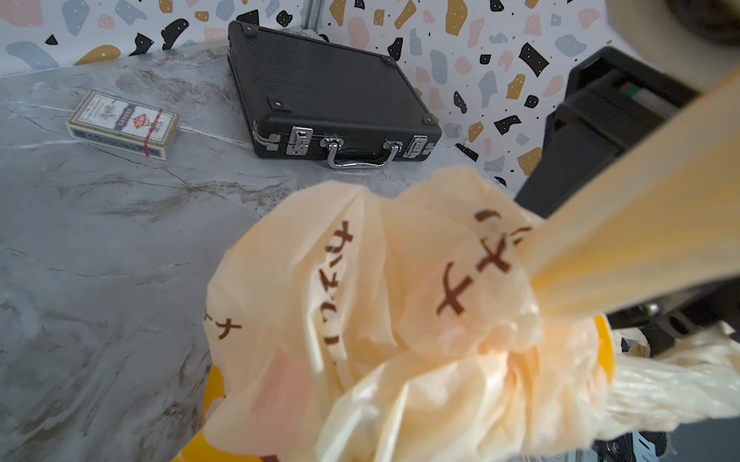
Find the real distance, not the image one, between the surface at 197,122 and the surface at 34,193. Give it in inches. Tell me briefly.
Straight line: 7.1 inches.
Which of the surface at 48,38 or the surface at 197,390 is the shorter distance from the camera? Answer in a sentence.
The surface at 197,390 is closest.
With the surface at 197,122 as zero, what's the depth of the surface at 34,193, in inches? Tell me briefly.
Around -5.0 inches, I think.
